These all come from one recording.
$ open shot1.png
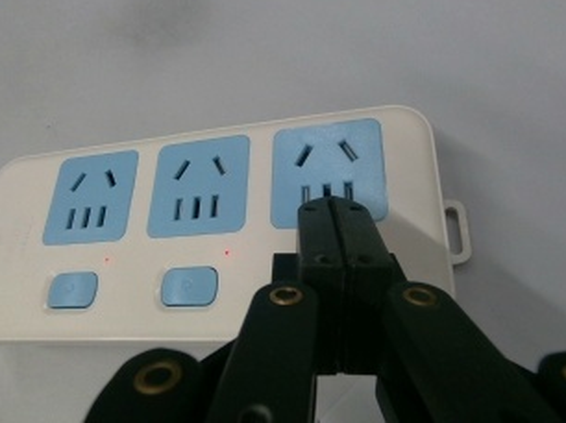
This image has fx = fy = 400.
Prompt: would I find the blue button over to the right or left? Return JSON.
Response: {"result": "left"}

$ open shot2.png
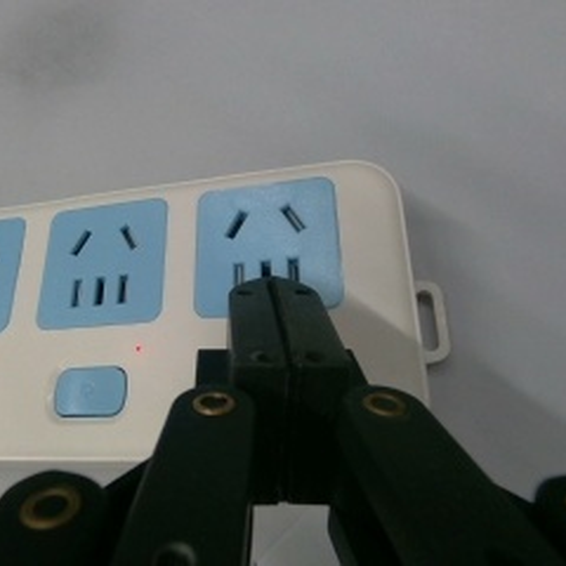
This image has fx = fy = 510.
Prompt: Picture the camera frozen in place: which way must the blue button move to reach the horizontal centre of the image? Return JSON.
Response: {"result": "right"}

